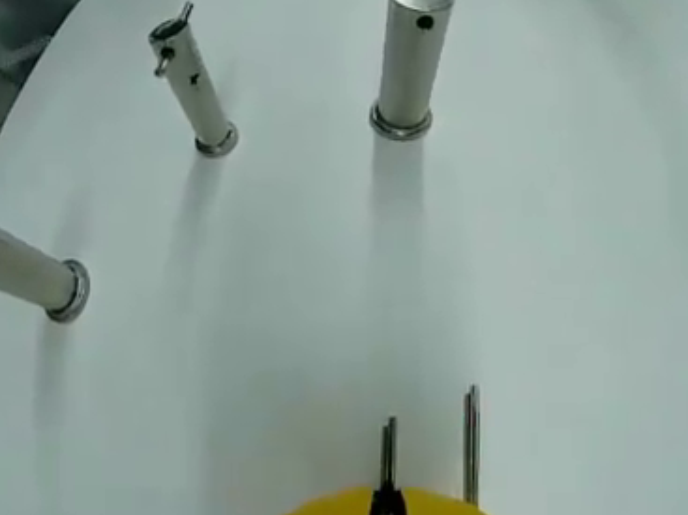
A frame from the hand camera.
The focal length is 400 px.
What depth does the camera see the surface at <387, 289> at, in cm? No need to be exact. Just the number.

14

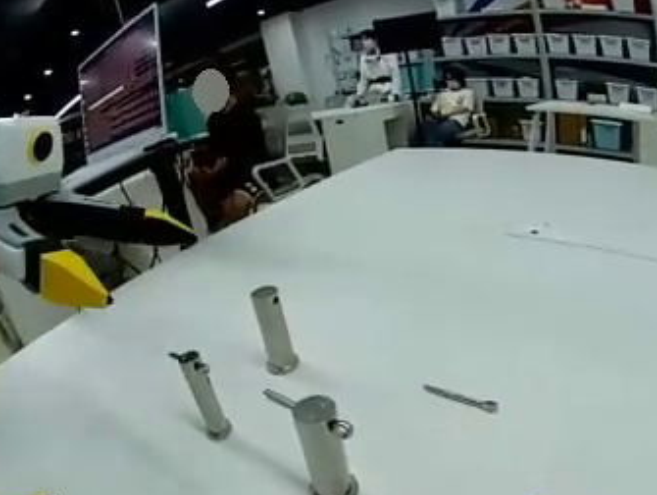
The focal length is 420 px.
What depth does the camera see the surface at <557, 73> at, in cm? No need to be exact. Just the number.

438

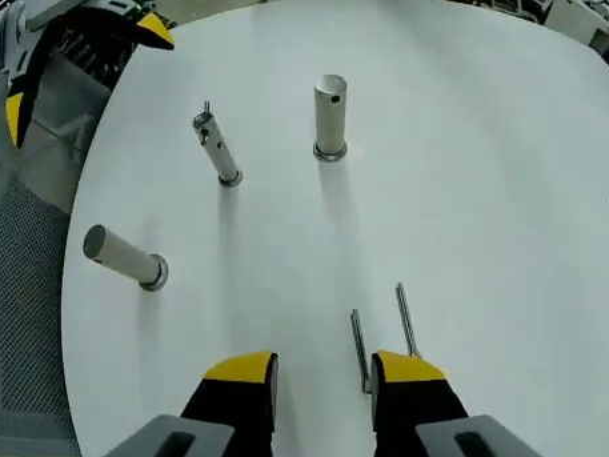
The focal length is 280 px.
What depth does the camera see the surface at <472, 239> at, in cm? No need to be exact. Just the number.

17

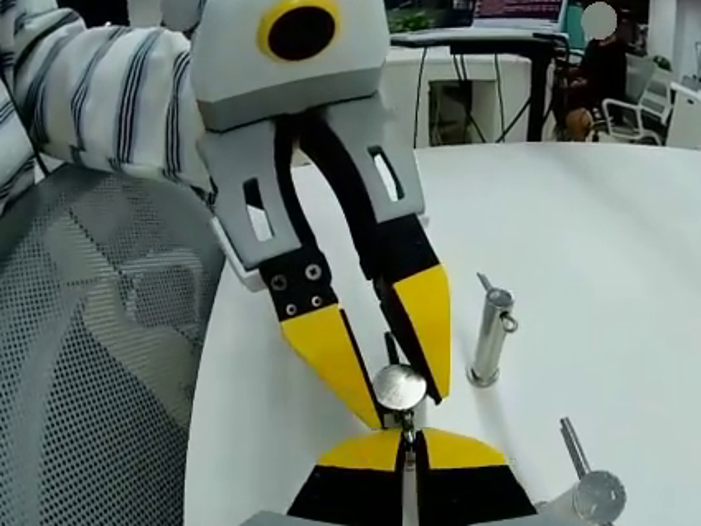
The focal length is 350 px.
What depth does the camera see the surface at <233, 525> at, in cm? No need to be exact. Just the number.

13

